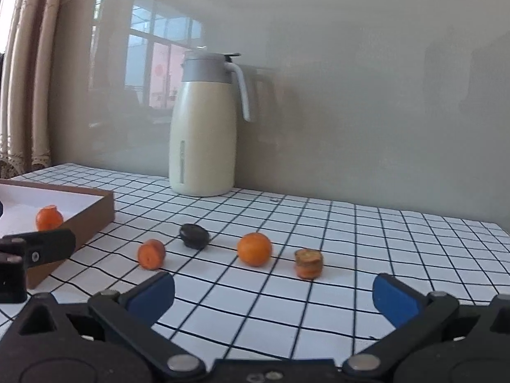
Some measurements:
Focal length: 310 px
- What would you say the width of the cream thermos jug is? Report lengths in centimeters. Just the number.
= 12.4
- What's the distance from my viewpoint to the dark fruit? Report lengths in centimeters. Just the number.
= 36.4
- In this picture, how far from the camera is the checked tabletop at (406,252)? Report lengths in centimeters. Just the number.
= 40.1
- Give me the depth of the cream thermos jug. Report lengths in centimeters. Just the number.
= 53.5
